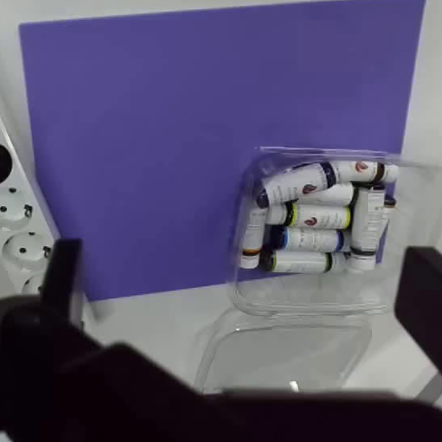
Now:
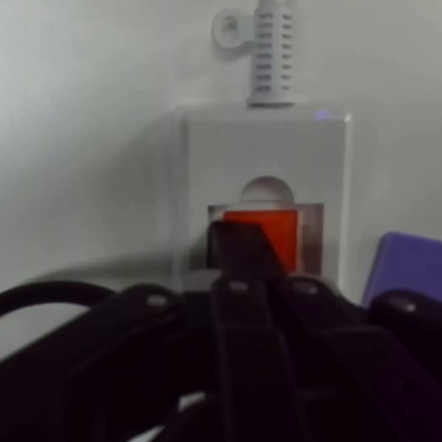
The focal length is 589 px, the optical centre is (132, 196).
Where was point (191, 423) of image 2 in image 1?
on the gripper
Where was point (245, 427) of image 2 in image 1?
on the gripper
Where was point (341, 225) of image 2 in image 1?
out of view
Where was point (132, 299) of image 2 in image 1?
on the gripper
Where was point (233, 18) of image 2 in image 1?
out of view
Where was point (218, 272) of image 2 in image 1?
on the gripper
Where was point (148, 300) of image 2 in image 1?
on the gripper
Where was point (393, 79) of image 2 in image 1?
out of view
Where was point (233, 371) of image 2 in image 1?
on the gripper
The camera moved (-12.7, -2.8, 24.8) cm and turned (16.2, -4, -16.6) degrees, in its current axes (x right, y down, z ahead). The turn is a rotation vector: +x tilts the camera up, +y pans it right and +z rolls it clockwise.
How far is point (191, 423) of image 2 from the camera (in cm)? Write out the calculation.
Match in image 1: it moves with the camera, so can't triangulate
Estimated depth ≈ 9.0 cm
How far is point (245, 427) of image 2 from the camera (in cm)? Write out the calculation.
Match in image 1: it moves with the camera, so can't triangulate
Estimated depth ≈ 7.7 cm
